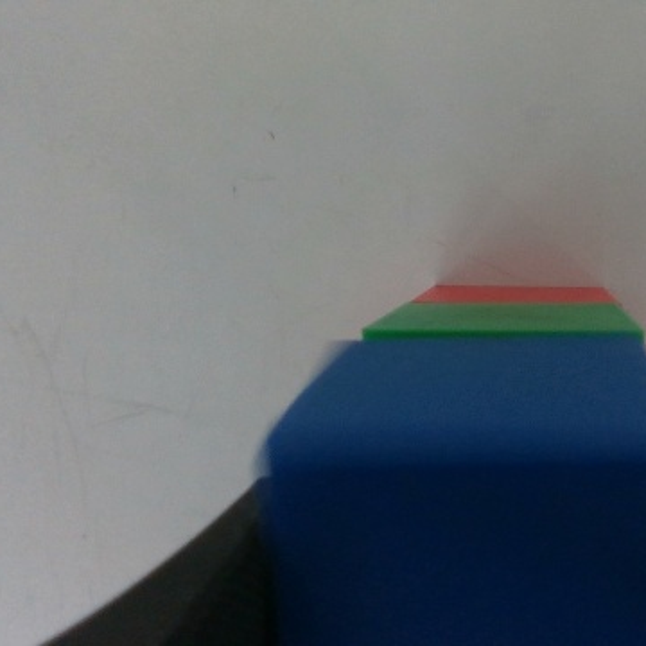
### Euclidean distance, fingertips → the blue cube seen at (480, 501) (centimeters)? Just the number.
2.4

